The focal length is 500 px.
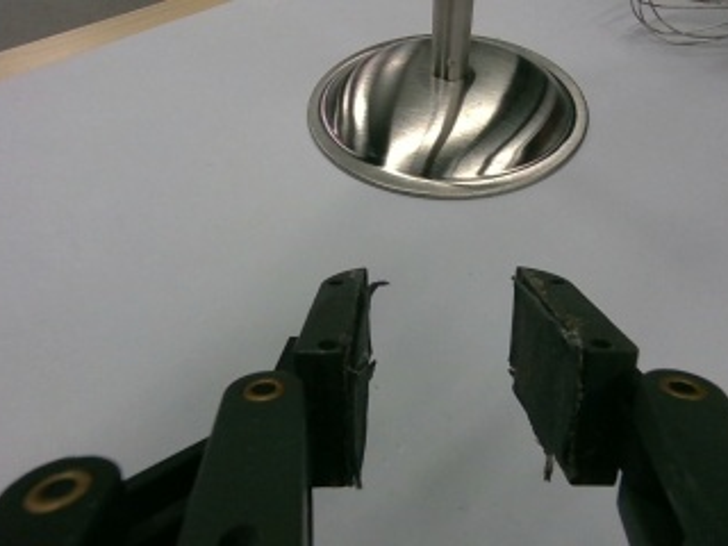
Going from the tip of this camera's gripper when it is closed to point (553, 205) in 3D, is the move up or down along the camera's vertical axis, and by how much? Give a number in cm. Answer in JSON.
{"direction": "up", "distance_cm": 3.7}

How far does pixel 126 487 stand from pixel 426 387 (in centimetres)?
11.4

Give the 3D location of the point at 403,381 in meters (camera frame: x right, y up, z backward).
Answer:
(0.014, -0.036, -0.166)

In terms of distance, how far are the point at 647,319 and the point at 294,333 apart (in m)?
0.130

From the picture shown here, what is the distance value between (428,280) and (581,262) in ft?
0.206

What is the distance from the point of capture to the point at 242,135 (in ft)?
0.851

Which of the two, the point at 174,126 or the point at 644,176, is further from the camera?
the point at 174,126

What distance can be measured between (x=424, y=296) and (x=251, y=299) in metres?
0.066

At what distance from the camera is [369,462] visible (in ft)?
0.492

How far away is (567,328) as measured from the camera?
7.5cm

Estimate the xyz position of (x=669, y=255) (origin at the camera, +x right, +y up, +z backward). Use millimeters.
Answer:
(126, 7, -193)

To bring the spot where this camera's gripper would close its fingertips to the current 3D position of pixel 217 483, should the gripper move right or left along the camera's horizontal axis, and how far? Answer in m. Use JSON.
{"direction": "left", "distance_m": 0.034}

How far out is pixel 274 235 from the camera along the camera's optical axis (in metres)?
0.213

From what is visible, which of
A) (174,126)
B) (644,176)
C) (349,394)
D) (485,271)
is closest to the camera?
(349,394)

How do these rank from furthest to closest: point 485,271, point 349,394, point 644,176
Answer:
point 644,176 > point 485,271 > point 349,394

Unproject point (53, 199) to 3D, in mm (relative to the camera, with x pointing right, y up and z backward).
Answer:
(-141, 34, -235)

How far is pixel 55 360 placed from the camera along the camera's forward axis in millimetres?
180

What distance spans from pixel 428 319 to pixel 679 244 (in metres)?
0.112

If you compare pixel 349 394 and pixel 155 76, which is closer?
pixel 349 394

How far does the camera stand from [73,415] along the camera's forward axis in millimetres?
166

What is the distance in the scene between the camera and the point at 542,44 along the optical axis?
30.3 centimetres

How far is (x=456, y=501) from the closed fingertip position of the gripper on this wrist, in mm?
66

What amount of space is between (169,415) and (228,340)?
0.031 meters

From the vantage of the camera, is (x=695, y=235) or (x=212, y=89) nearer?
(x=695, y=235)

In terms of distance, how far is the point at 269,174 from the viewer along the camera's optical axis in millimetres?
239

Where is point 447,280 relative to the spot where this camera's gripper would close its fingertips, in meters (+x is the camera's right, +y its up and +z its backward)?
(0.014, 0.004, -0.079)

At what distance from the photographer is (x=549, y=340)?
0.263 ft
